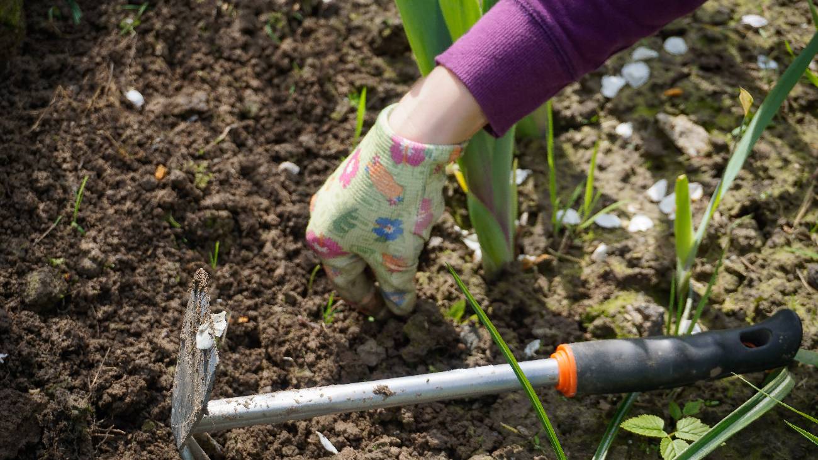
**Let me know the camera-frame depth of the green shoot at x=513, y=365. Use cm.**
The depth is 65.3 cm.

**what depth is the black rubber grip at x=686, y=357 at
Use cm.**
72.6 cm or so.

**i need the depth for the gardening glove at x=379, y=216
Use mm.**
It's about 744 mm away.

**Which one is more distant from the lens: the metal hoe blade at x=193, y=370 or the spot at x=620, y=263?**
The spot at x=620, y=263 is the more distant one.

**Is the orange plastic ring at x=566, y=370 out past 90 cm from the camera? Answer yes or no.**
No.

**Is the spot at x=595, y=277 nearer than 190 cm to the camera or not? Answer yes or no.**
Yes.

